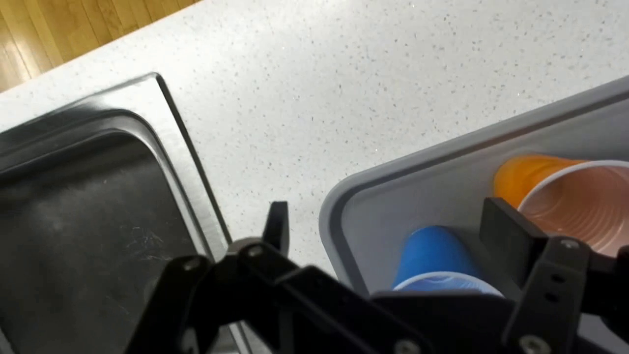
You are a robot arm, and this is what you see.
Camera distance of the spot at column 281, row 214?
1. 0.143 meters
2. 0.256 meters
1
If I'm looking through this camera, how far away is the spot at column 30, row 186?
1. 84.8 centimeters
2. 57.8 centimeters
2
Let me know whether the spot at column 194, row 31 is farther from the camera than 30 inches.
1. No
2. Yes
1
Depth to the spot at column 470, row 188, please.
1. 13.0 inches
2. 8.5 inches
1
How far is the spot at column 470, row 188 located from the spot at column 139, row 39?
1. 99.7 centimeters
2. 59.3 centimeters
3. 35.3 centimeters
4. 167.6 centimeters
3
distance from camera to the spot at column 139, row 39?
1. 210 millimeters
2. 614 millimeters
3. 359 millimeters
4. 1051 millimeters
3
